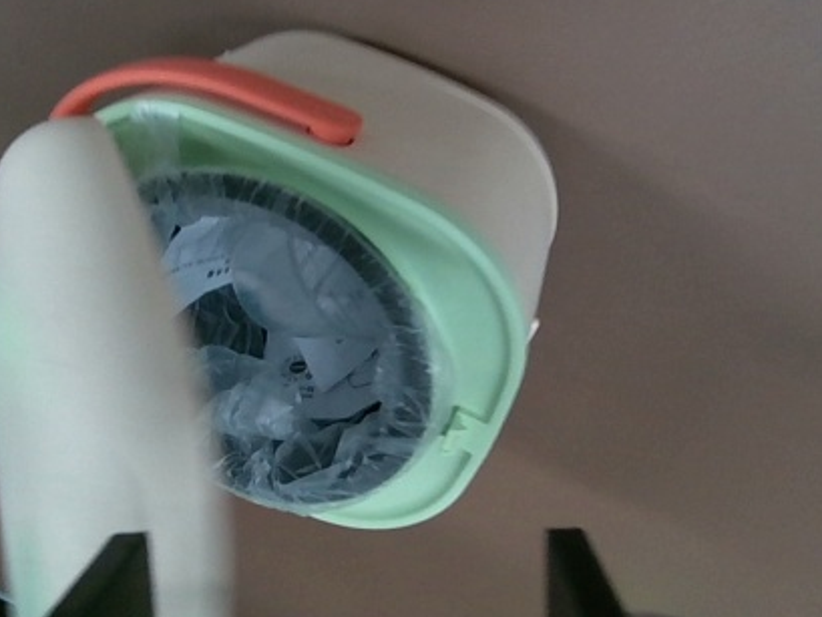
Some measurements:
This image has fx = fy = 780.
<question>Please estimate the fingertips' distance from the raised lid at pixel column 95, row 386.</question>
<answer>9.5 centimetres</answer>
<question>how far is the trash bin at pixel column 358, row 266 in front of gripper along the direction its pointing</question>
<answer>11.2 centimetres</answer>
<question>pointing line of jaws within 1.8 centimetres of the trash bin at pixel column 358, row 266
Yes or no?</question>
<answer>no</answer>
